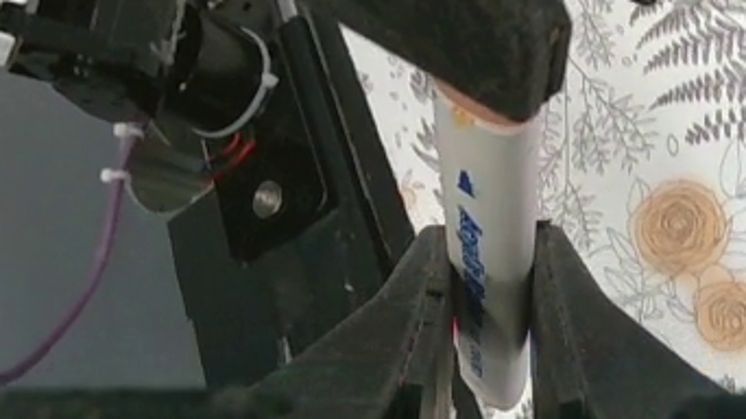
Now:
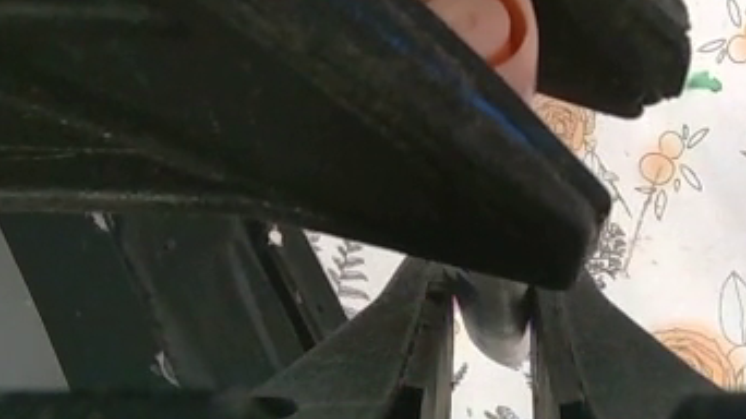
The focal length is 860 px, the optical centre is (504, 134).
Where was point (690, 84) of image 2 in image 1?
out of view
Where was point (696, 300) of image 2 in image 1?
out of view
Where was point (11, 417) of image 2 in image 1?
on the gripper
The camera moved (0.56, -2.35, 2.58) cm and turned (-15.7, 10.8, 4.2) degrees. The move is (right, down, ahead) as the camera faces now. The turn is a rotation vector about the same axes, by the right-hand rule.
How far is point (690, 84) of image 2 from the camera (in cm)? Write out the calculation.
In image 1: out of view, so can't triangulate
Estimated depth ≈ 31.0 cm
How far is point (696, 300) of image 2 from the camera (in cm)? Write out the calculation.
In image 1: out of view, so can't triangulate
Estimated depth ≈ 30.8 cm
